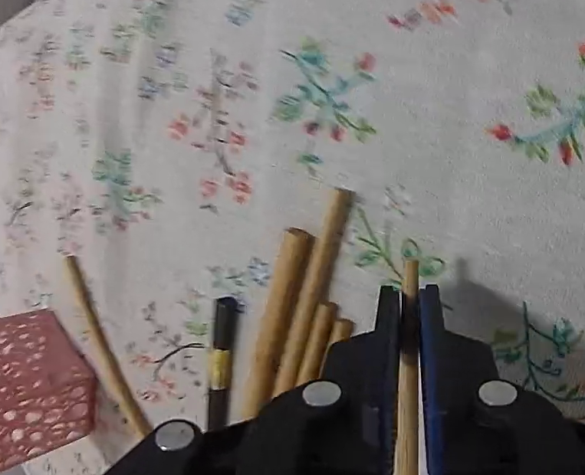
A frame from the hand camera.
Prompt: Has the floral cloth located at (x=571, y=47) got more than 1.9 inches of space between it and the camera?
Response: yes

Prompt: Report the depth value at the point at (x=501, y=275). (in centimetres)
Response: 12 centimetres

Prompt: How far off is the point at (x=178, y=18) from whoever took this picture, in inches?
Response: 8 inches

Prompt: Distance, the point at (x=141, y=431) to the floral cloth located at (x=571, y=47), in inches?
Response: 11 inches

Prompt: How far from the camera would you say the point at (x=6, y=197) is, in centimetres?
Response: 33 centimetres

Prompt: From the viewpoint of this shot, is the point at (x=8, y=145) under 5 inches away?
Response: no

